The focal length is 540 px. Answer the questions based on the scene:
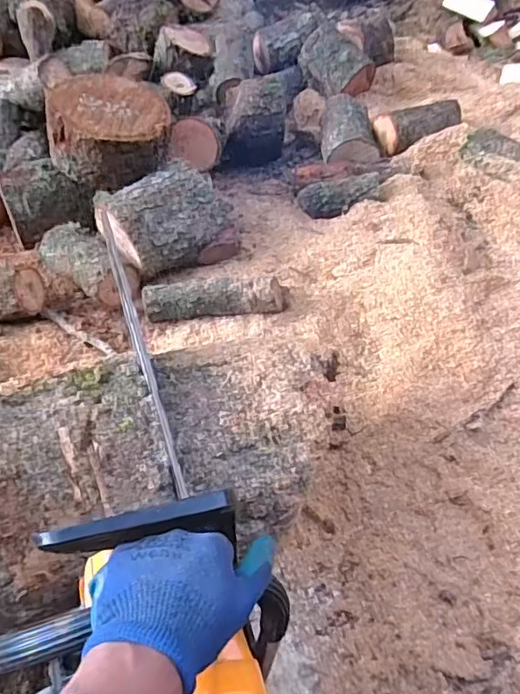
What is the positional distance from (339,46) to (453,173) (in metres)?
0.57

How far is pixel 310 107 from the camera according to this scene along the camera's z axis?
172.8 cm

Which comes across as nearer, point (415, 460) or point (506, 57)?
point (415, 460)

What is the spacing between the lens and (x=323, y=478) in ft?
2.98

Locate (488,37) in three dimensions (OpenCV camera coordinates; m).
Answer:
(0.771, -1.043, 1.807)

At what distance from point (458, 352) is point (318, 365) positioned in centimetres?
43.4

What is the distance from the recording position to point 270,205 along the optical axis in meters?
1.41

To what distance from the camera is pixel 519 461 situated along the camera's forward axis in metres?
0.91

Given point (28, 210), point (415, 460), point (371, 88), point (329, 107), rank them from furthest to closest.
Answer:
1. point (371, 88)
2. point (329, 107)
3. point (28, 210)
4. point (415, 460)

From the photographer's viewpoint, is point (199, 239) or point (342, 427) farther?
point (199, 239)

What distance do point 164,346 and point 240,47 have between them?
107.4cm

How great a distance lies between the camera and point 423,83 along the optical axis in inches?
68.47

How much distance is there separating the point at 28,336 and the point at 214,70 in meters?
1.09

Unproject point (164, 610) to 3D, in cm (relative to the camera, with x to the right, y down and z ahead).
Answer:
(-6.3, 17.4, 35.3)

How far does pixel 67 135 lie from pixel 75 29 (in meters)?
1.07

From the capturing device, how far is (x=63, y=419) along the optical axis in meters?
0.61

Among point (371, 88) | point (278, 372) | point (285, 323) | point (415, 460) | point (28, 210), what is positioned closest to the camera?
point (278, 372)

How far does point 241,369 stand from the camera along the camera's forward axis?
27.30 inches

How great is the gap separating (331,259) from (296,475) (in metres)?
0.68

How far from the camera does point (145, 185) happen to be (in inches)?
46.02

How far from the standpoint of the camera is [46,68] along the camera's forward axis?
1503 millimetres

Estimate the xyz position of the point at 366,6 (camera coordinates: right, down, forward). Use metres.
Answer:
(0.492, -1.570, 2.476)

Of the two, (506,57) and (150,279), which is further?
(506,57)
